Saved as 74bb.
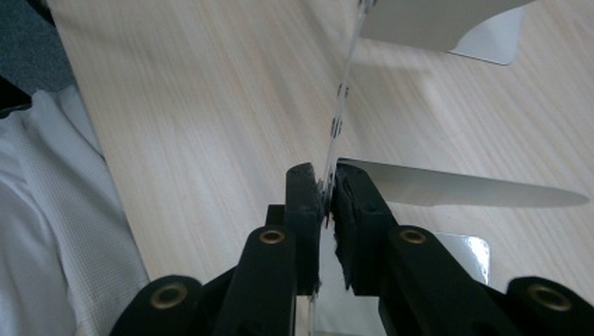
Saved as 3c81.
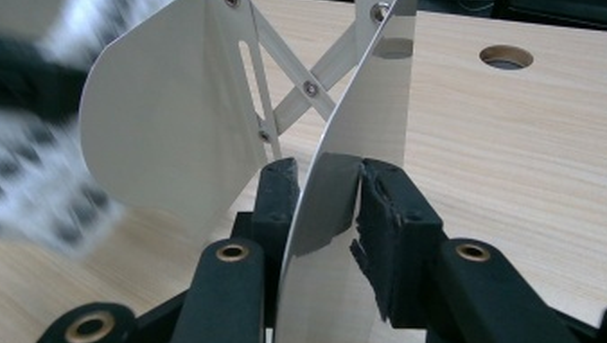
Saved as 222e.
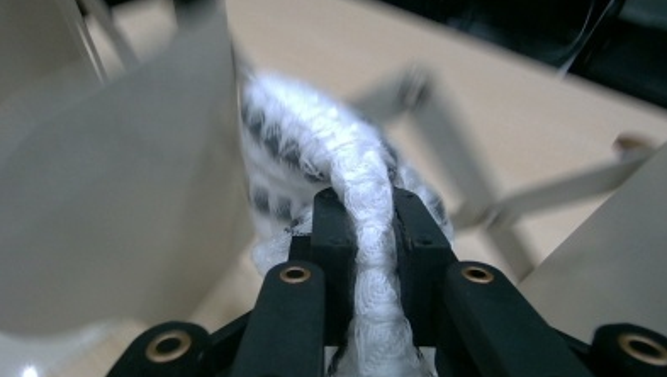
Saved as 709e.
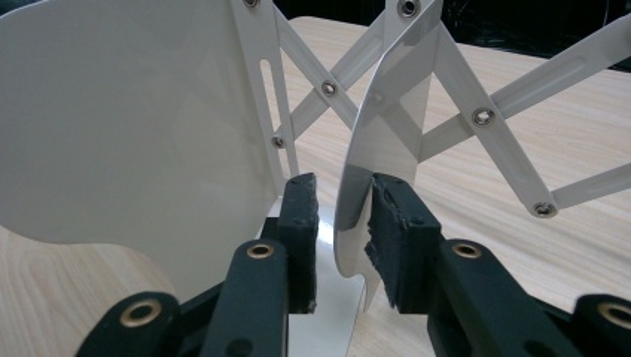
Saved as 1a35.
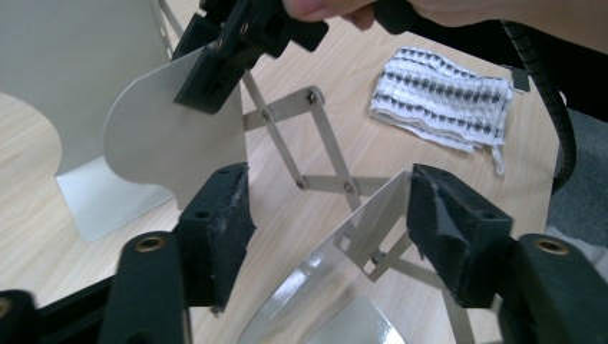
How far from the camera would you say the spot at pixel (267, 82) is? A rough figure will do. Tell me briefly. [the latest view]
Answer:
39 centimetres, roughly.
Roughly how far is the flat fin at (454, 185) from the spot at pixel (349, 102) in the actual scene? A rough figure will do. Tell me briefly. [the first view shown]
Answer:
About 11 centimetres, straight-line.
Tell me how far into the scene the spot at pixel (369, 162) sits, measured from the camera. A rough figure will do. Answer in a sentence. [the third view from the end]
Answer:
The depth is 9 centimetres.
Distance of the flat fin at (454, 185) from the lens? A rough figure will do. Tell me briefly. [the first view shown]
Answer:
25 centimetres.
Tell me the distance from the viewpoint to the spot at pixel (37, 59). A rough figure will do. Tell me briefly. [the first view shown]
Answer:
Looks like 93 centimetres.
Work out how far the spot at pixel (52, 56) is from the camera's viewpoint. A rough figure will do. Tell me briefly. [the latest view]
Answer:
Somewhere near 24 centimetres.
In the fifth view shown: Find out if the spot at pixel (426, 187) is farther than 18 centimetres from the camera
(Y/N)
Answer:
N.
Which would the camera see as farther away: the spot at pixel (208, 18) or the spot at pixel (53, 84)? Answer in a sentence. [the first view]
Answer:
The spot at pixel (53, 84) is further.
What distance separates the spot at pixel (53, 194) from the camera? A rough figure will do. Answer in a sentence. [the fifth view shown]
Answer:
It's 29 centimetres away.
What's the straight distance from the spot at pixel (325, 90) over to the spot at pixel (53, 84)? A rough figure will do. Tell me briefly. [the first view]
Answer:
Looks like 101 centimetres.
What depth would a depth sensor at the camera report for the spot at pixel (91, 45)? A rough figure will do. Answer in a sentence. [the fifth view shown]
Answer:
It's 25 centimetres away.
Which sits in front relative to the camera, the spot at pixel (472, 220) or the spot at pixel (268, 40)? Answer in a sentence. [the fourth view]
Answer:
The spot at pixel (268, 40) is in front.
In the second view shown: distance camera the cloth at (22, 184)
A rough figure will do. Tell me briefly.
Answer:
Around 14 centimetres.
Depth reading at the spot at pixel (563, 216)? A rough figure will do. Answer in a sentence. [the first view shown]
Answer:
Its depth is about 25 centimetres.
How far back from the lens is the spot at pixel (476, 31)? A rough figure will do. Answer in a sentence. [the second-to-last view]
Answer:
It's about 193 centimetres away.
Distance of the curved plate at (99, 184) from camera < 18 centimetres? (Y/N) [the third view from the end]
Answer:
Y.
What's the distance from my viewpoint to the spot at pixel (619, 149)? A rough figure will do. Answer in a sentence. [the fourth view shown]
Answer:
Its depth is about 27 centimetres.
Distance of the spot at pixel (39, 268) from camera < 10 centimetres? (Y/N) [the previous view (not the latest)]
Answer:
N.
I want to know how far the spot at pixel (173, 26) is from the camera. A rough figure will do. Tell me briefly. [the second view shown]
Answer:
Estimated at 17 centimetres.
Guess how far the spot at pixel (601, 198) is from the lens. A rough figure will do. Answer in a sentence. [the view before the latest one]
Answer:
The spot at pixel (601, 198) sits about 24 centimetres away.
